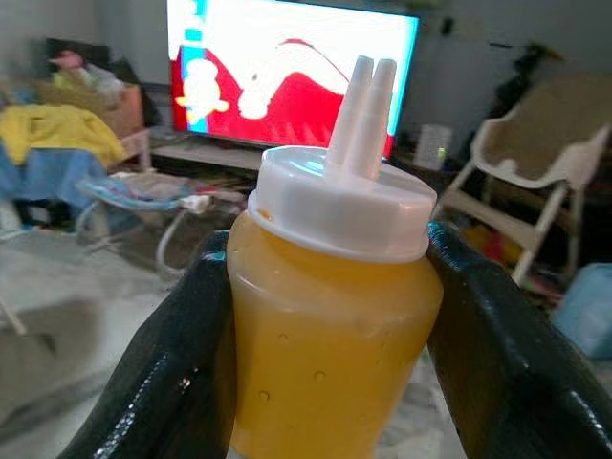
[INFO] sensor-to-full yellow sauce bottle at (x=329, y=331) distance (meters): 0.06
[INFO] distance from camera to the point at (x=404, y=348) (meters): 0.07
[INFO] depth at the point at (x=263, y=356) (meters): 0.07
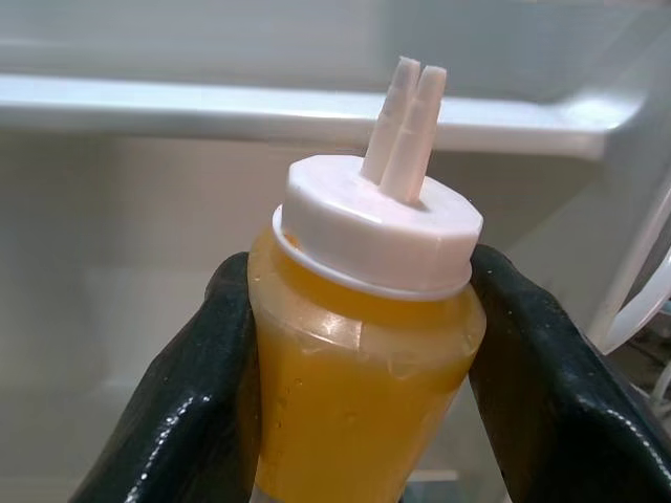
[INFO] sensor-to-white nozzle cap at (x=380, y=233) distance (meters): 0.06
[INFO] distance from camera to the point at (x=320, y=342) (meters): 0.06
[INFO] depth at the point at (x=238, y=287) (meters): 0.07
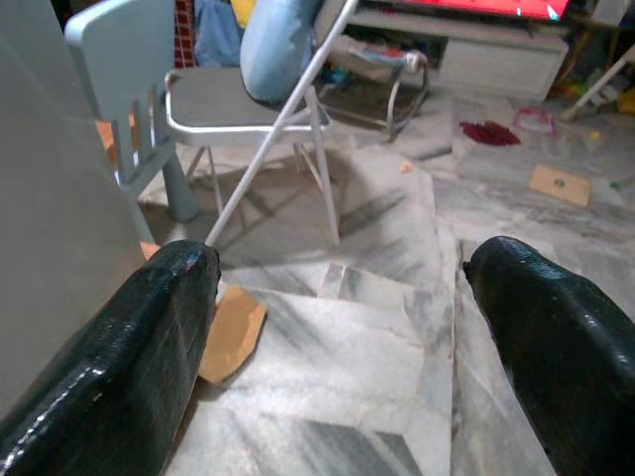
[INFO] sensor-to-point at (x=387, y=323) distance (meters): 1.00
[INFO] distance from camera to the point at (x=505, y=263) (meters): 0.09
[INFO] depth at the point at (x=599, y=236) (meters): 1.31
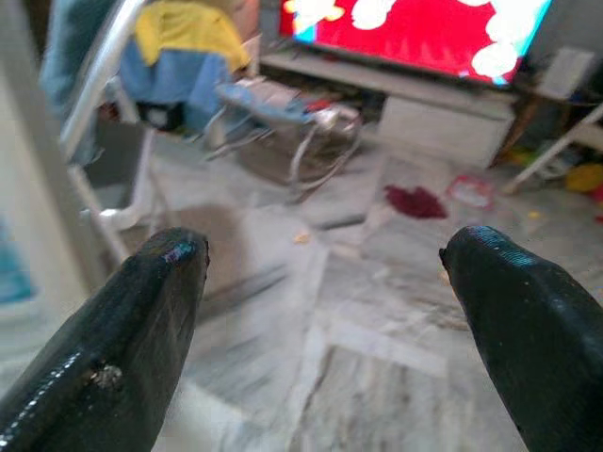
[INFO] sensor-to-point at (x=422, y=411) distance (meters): 0.86
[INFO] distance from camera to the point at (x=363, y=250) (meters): 1.25
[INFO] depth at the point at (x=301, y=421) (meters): 0.82
